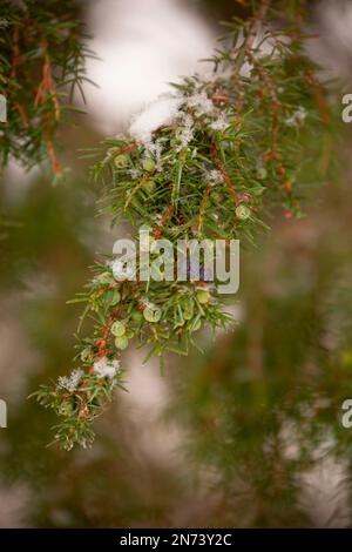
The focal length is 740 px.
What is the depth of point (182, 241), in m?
0.289
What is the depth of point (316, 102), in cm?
40.8
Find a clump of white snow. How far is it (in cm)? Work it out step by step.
Position in the image: (155, 118)
Endpoints: (132, 136), (178, 96)
Size in the image = sqrt((178 - 132)^2 + (136 - 96)^2) = 61 px
Real size: about 2.6 cm
Distance from the camera = focal length * real size / size in the image = 740 * 2.6 / 61 = 31.5 cm
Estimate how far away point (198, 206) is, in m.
0.294
